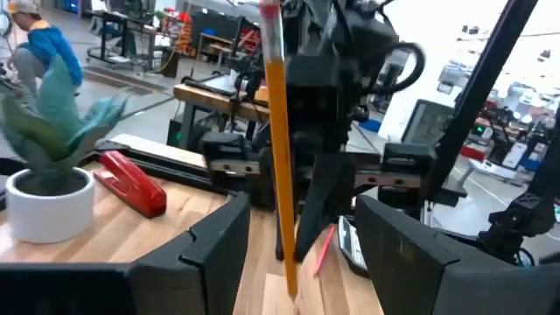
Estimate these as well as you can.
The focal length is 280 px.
From the lens, the surface at <409, 271> is about 2.8 in away.
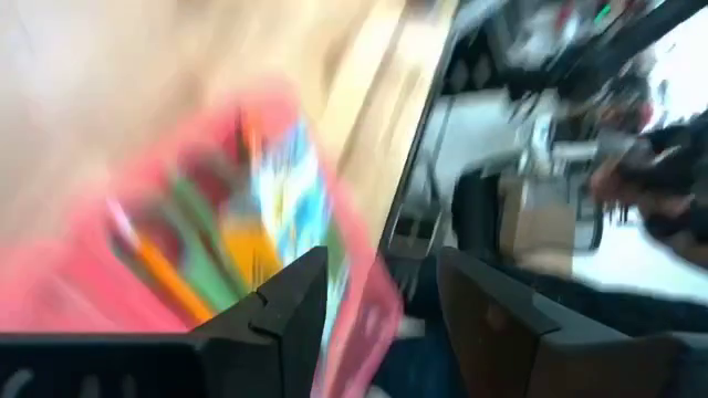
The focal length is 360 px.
From the lens, the surface at <620, 325> is about 24.0 in away.
